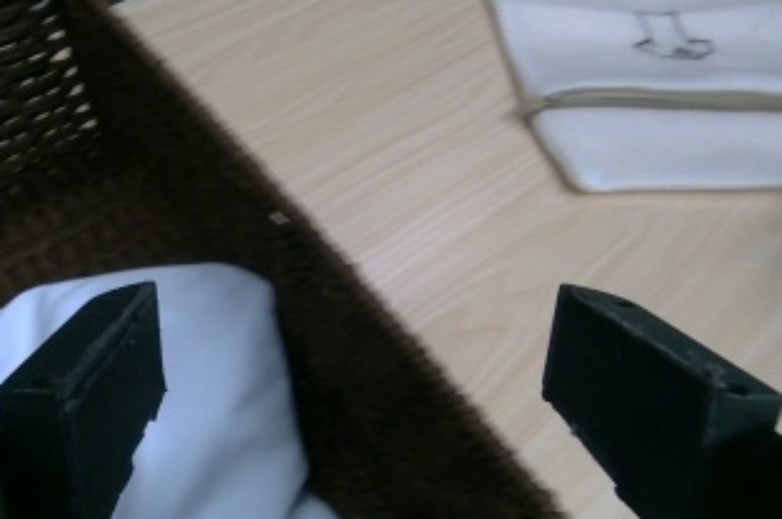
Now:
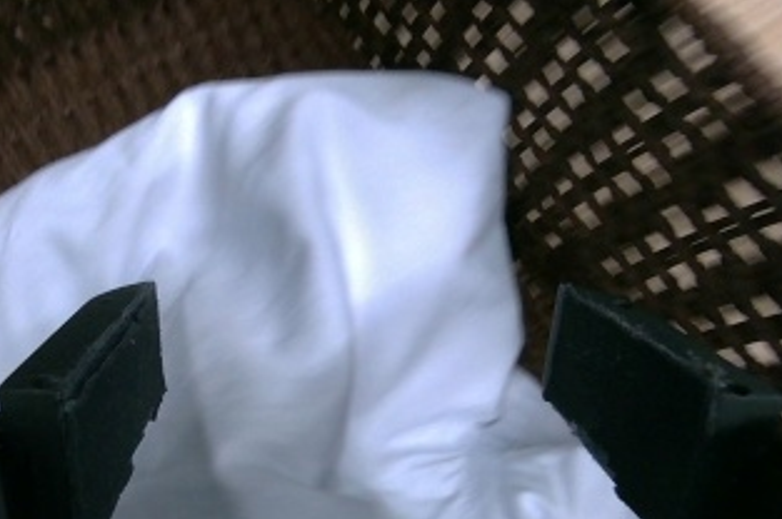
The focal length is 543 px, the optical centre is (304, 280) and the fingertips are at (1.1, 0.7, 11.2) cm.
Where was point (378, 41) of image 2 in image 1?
[207, 229]
